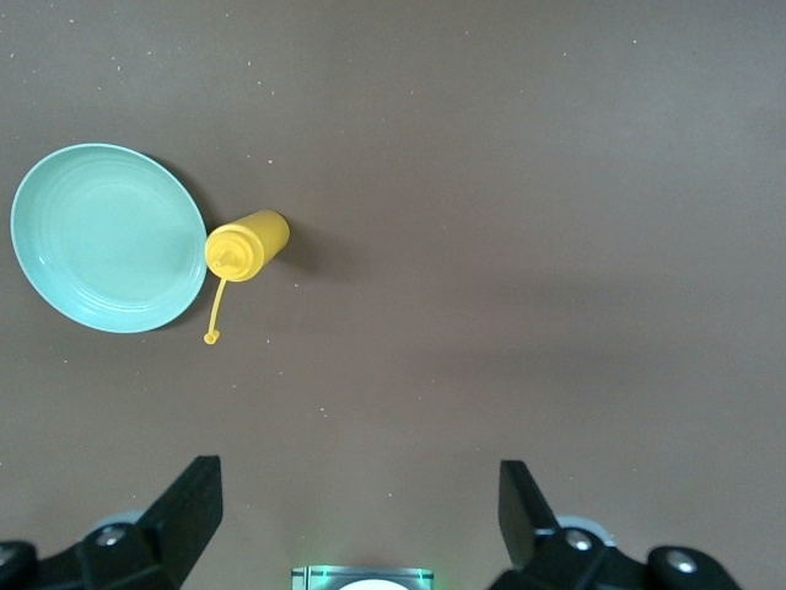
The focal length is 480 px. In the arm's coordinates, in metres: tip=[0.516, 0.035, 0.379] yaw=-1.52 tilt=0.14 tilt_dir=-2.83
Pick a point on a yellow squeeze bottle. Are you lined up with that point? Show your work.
Yellow squeeze bottle: at (241, 246)
Going straight down, the gripper lands at: (370, 266)
Error right in the image ≈ -0.100 m
Error up in the image ≈ 0.046 m
Image right, in the arm's axes = (cos(yaw), sin(yaw)) = (cos(-1.52), sin(-1.52)) = (0.051, -0.999)
Image up, in the arm's axes = (-sin(yaw), cos(yaw)) = (0.999, 0.051)
Move = error right × image right + error up × image up = -0.100 × (0.051, -0.999) + 0.046 × (0.999, 0.051) = (0.041, 0.102) m
Target = tip + move = (0.516, 0.035) + (0.041, 0.102) = (0.557, 0.137) m
Distance to move = √(0.041² + 0.102²) = 0.110 m
Lined up (within 0.02 m)? 0.110 ≥ 0.02, so no
